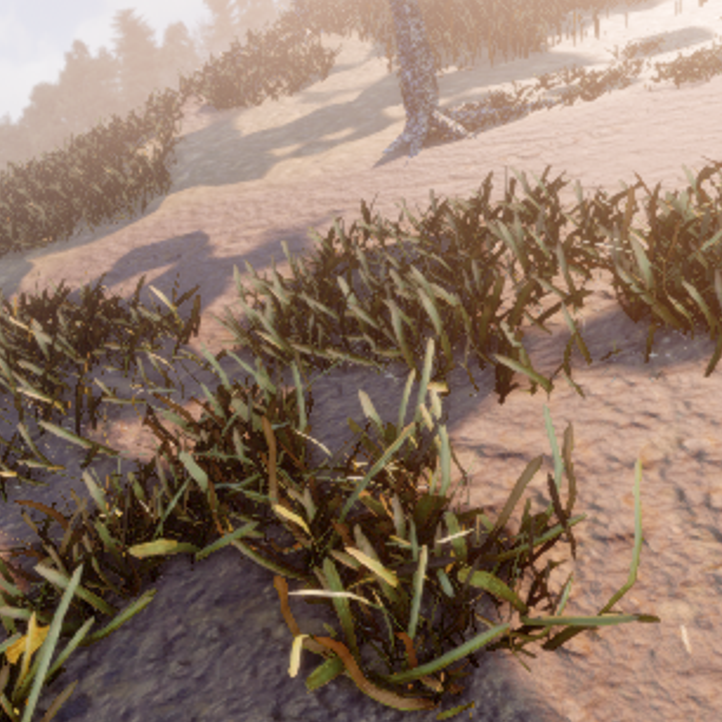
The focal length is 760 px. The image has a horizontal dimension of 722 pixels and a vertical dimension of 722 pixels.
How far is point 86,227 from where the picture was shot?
18.0 m

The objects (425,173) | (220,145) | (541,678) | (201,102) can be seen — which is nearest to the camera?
(541,678)

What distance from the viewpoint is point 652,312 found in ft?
25.1

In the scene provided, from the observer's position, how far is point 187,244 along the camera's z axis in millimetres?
15526

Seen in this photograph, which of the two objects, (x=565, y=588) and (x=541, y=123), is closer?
(x=565, y=588)

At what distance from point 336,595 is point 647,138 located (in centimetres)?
1221

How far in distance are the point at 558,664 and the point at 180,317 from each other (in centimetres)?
853

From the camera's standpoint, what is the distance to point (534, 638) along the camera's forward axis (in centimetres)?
445

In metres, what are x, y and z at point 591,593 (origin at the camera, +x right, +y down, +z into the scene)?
(1.38, 1.45, 4.91)

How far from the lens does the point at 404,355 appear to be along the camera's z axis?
7.74 m

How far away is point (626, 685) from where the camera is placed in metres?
4.32

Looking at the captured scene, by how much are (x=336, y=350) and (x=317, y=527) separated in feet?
10.2

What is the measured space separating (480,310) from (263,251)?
6.25m

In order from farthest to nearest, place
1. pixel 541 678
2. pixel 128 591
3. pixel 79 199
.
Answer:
1. pixel 79 199
2. pixel 128 591
3. pixel 541 678

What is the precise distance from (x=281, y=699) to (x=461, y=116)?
1627 centimetres

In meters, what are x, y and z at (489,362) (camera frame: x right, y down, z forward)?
(1.19, 0.03, 7.72)

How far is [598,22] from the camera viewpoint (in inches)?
895

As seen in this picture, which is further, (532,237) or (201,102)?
(201,102)

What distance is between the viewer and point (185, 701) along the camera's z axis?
4.57m

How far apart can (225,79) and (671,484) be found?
89.2ft

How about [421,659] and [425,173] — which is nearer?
[421,659]

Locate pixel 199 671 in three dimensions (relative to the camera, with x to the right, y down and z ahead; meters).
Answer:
(-1.08, 2.05, 4.79)

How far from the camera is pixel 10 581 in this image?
18.3ft
